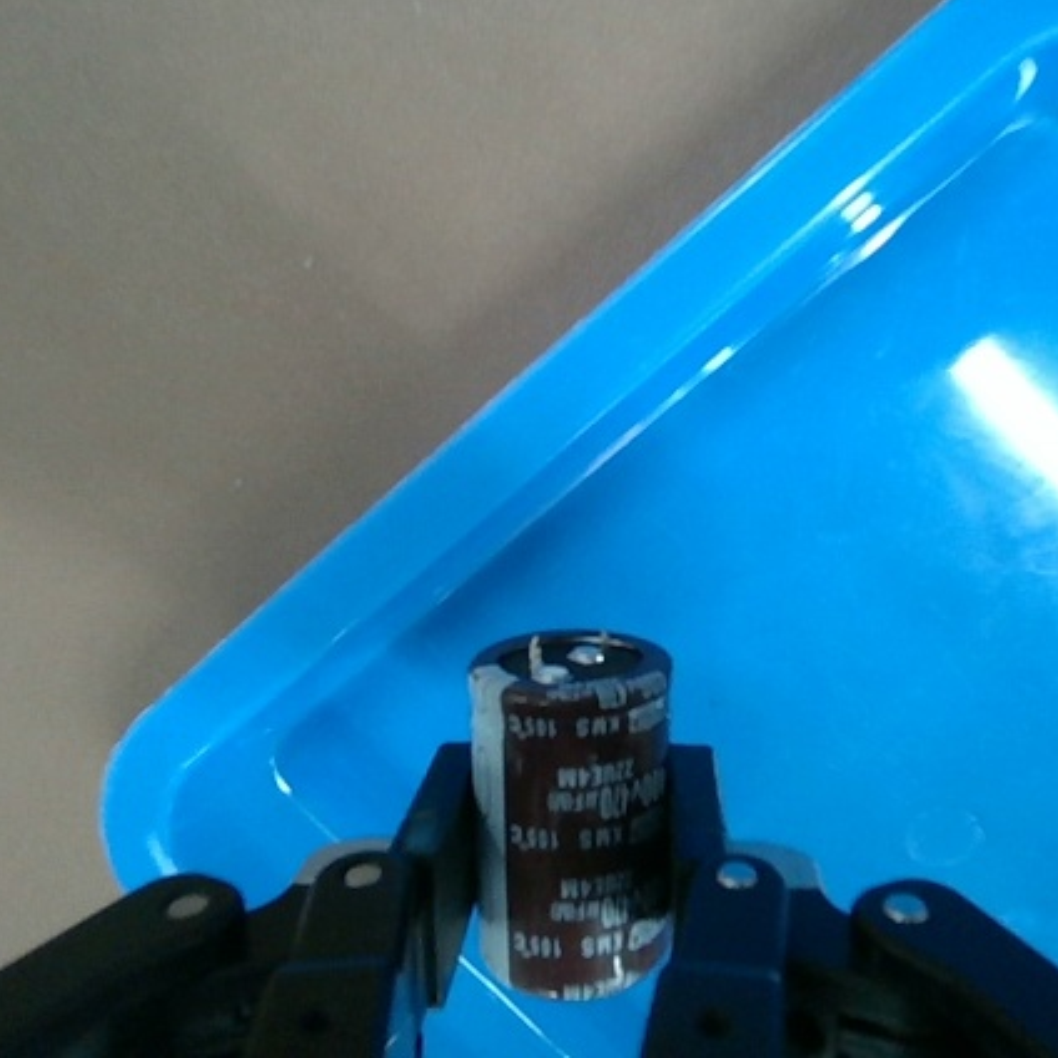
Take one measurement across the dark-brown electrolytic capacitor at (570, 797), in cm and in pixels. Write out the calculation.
Actual size ≈ 5.3 cm
Edge pixels: (569, 632), (573, 999)
Apparent size = sqrt((573 - 569)^2 + (999 - 632)^2) = 367 px
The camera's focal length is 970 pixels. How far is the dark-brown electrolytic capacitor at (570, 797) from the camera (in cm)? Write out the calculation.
Depth = focal length * actual size / apparent size = 970 * 5.3 / 367 = 14.0 cm
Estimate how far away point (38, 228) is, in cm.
19.2
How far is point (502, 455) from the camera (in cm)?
16.3
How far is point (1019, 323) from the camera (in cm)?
18.2
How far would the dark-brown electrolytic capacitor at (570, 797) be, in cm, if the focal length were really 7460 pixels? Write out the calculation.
Depth = focal length * actual size / apparent size = 7460 * 5.3 / 367 = 107.7 cm
